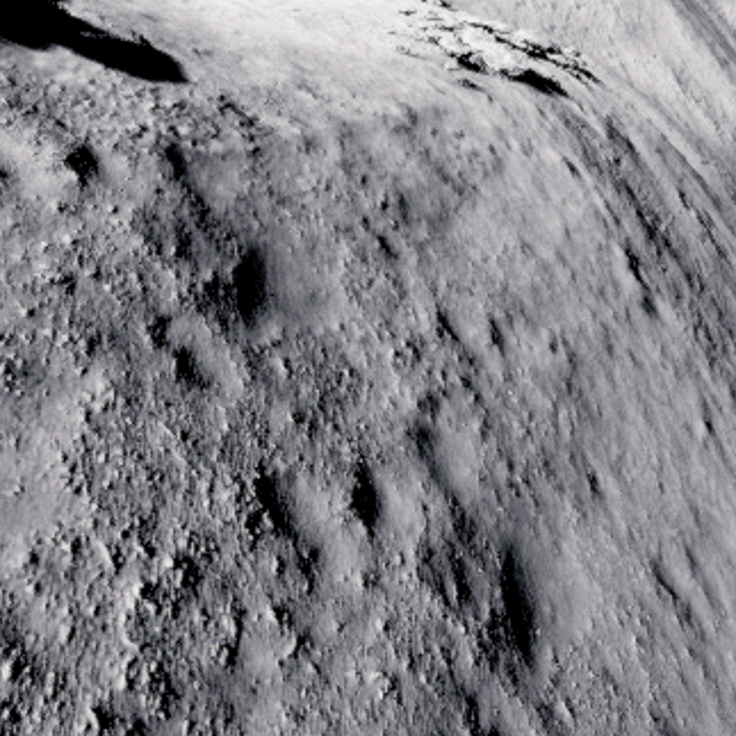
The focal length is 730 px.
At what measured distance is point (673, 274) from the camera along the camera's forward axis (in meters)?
17.8

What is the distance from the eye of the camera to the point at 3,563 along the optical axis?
4.59 metres

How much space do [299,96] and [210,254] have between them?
545 centimetres

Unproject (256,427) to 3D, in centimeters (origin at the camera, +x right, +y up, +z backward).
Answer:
(-96, -47, -644)

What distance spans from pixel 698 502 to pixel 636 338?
341 cm

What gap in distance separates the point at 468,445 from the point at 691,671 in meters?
3.72

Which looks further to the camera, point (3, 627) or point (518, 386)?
point (518, 386)

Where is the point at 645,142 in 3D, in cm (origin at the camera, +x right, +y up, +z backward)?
(1003, 820, -2536)

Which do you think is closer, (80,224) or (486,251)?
(80,224)

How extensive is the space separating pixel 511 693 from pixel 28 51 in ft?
27.8

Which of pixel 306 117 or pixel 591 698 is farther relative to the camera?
pixel 306 117

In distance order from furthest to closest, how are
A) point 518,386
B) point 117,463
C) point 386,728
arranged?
1. point 518,386
2. point 386,728
3. point 117,463

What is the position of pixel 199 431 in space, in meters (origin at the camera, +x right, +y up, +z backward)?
(-1.36, -0.48, -6.02)

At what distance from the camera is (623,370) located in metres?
12.5

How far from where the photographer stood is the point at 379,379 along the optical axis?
7949 mm

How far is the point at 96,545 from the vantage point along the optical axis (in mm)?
5020

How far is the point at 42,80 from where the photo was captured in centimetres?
771

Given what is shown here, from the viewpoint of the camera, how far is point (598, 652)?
7.95m

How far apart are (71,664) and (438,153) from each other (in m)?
10.6

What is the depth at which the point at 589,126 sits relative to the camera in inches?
868

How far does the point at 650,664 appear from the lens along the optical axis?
8.46 m

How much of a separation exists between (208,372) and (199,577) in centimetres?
176

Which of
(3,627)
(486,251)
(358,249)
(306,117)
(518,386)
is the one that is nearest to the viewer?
(3,627)
